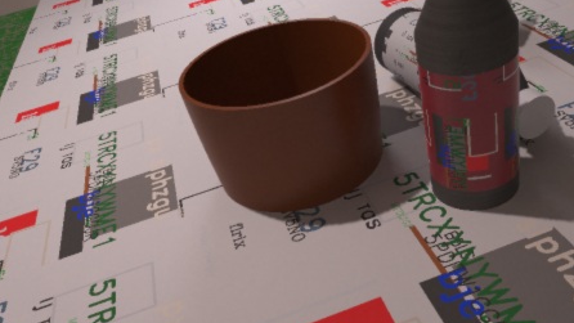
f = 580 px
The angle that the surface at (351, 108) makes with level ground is 88°.
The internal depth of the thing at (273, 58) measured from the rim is 2.9in.
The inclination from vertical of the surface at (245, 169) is 3°.
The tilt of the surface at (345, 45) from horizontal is 89°.
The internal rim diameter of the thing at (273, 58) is 5.0in.
